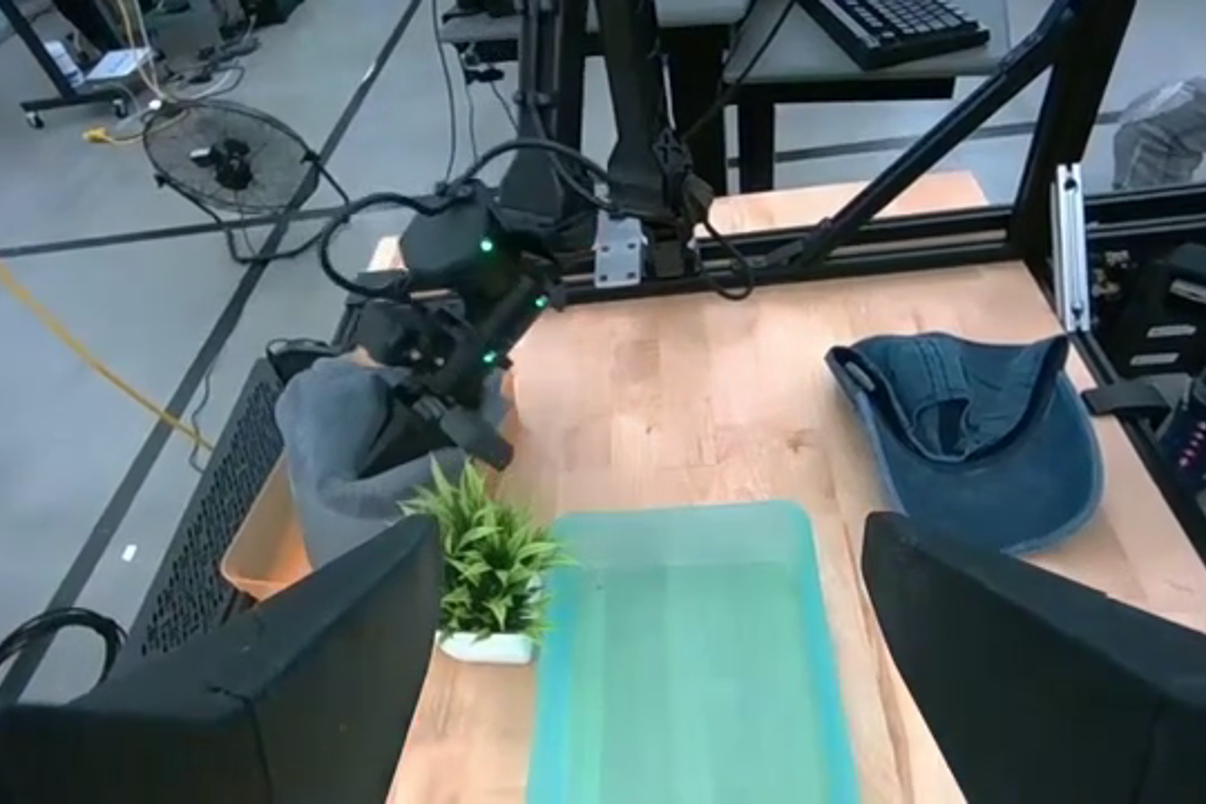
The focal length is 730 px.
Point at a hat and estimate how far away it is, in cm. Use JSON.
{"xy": [970, 412], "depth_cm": 58.7}
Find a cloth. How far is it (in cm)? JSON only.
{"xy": [331, 400], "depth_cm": 56.8}
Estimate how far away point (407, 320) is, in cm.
49.8
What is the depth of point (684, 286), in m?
0.793
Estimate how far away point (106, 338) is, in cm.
245.3
